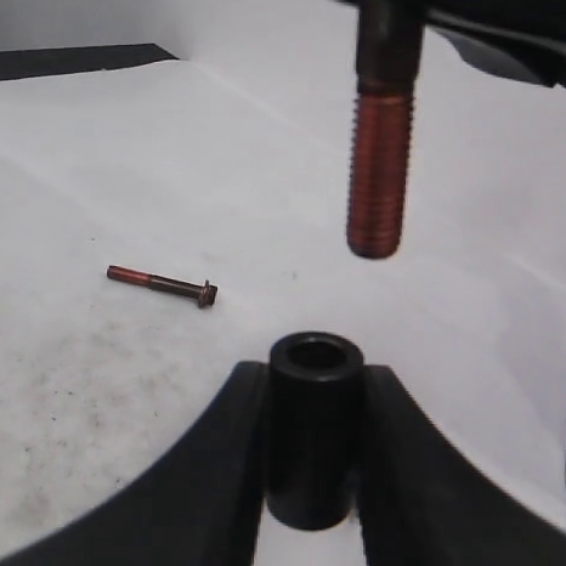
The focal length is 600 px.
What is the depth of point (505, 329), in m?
0.565
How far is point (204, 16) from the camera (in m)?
0.786
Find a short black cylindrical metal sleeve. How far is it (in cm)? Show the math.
Position in the image: (313, 428)
Endpoints: (312, 530), (318, 332)
Apparent size = sqrt((318 - 312)^2 + (530 - 332)^2) = 198 px
True size: about 3.6 cm
Distance from the camera = focal length * true size / apparent size = 600 * 3.6 / 198 = 10.9 cm
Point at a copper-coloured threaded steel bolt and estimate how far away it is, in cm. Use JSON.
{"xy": [380, 167], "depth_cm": 9.0}
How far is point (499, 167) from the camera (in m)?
0.679
